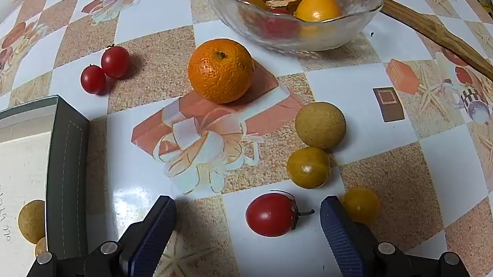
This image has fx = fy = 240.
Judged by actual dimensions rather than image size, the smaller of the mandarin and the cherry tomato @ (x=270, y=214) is the cherry tomato.
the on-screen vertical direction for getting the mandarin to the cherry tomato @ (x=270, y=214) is down
